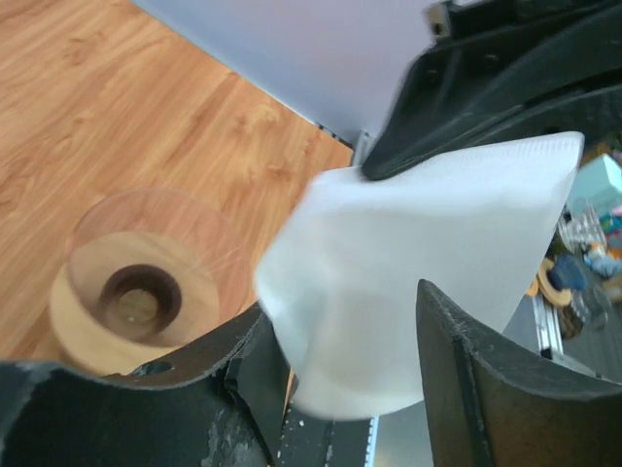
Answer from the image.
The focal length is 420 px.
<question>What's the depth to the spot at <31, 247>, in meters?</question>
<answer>~0.460m</answer>
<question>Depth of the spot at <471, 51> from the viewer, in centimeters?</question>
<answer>~18.2cm</answer>
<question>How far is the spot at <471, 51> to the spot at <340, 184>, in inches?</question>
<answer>~3.4in</answer>
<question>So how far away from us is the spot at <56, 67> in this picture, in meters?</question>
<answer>~0.578m</answer>
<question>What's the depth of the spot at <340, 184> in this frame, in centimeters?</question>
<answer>~17.1cm</answer>
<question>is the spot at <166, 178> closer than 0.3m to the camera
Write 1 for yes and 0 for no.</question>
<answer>0</answer>
